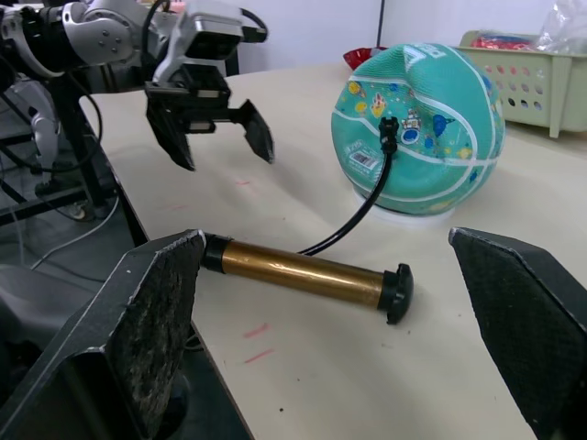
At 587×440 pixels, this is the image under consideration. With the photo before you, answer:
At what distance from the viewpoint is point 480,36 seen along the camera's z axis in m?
0.707

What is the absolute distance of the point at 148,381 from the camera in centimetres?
6.6

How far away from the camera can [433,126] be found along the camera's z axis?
31.1 cm

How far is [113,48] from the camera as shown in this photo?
349 millimetres

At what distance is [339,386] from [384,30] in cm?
109.2

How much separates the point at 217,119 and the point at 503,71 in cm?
45.4

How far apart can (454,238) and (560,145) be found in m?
0.557

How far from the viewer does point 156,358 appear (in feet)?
0.228

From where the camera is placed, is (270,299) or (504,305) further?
(270,299)

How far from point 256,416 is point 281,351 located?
0.047 m

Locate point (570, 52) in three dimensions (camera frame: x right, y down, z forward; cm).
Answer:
(40.6, -24.3, 51.9)

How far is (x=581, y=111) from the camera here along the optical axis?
0.494 metres

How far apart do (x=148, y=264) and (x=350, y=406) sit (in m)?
0.195

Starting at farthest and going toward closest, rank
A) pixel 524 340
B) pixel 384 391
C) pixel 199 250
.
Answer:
pixel 384 391, pixel 199 250, pixel 524 340

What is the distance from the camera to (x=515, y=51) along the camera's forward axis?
1.686 ft

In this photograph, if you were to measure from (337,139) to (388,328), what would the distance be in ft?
0.669

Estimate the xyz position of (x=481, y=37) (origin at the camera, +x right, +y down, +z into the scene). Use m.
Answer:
(0.374, -0.361, 0.705)

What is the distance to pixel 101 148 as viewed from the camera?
1.787 feet

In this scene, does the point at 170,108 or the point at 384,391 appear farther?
the point at 170,108

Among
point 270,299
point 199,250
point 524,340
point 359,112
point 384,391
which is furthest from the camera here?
point 359,112

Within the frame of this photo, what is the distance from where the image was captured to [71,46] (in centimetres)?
34.1

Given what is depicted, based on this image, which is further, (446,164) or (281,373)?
(446,164)

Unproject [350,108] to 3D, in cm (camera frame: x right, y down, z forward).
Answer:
(6.2, -11.9, 38.9)
